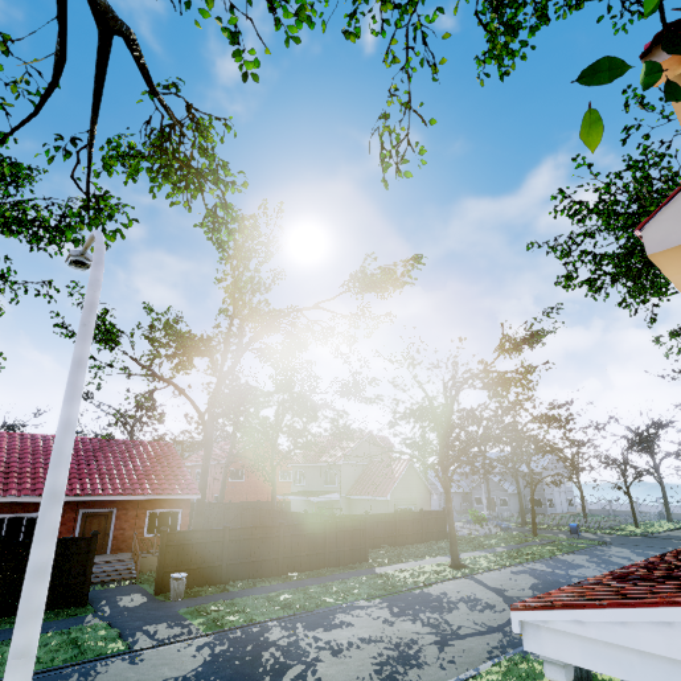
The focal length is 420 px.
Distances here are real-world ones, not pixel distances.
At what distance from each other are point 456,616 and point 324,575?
26.1ft

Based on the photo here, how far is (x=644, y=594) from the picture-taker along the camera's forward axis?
336cm

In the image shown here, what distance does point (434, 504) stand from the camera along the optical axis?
2563 inches

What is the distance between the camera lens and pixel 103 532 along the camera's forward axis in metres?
21.7

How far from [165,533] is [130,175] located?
47.3 ft

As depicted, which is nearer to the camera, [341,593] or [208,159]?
[208,159]

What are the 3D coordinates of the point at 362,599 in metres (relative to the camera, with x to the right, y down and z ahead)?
(0.91, 11.00, 17.77)

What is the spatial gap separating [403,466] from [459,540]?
7547mm

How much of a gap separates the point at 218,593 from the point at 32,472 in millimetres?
11803

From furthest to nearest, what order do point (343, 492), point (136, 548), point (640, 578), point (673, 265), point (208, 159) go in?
1. point (343, 492)
2. point (136, 548)
3. point (208, 159)
4. point (640, 578)
5. point (673, 265)

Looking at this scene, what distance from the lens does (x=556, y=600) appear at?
3.59 metres

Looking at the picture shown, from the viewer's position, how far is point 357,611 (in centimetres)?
1605

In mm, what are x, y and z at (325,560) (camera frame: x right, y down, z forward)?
(-846, 12012, 22875)

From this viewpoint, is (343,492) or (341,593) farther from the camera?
(343,492)

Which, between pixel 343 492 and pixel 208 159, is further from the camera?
pixel 343 492

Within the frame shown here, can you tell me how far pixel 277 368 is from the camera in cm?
3710

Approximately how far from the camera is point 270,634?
1350 centimetres

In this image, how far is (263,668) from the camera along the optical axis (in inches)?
432

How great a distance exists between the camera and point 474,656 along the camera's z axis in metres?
12.1

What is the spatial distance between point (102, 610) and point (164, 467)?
11383 millimetres

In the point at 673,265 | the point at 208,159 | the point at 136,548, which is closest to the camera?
the point at 673,265

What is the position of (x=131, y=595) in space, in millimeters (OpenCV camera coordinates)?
(-8576, 10461, 16891)

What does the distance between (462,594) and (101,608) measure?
1476 centimetres
